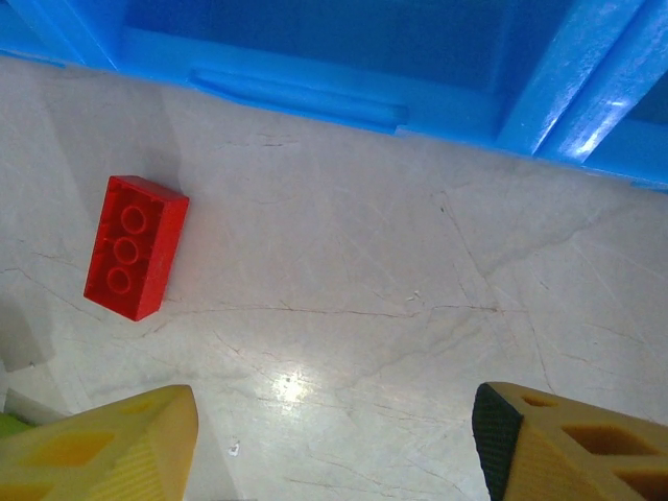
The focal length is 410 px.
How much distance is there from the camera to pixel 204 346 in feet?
0.724

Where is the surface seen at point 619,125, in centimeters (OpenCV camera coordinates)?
(8.1, -3.5, 11.3)

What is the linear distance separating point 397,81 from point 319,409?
0.534 ft

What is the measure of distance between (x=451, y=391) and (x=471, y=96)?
138 millimetres

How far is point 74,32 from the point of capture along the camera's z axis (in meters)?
0.128

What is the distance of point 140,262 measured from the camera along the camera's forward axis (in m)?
0.196

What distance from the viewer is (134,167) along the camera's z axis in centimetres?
21.0

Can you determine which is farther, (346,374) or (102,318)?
(102,318)

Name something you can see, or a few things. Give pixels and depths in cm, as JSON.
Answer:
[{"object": "red lego", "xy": [136, 246], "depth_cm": 19.3}]

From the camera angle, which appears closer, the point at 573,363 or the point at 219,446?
the point at 573,363

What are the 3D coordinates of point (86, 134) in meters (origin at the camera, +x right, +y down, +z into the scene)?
(-0.127, -0.061, 0.212)

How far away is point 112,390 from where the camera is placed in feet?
0.788

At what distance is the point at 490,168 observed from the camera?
0.571 feet

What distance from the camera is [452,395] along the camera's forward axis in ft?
0.644

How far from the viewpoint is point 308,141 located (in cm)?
18.8

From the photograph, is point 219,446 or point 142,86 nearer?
point 142,86

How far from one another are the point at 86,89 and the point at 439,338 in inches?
8.50

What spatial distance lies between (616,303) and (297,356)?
0.147 metres
